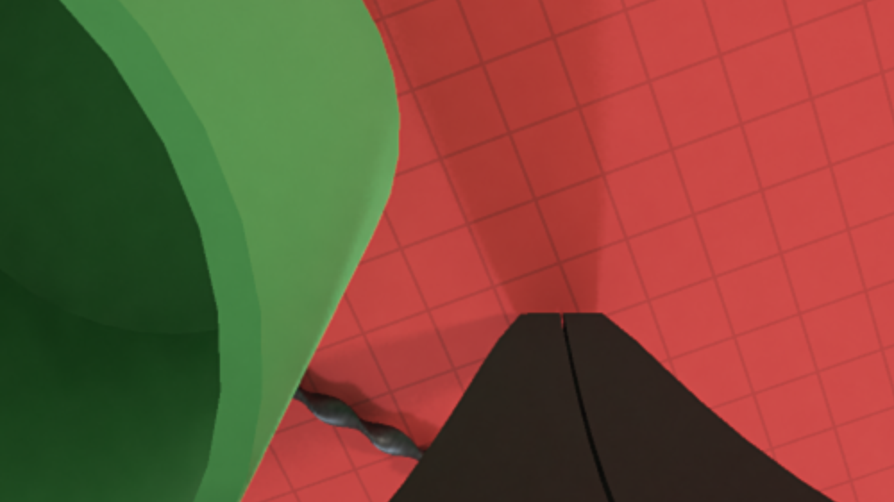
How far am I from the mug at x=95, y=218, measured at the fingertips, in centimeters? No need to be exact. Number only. 8
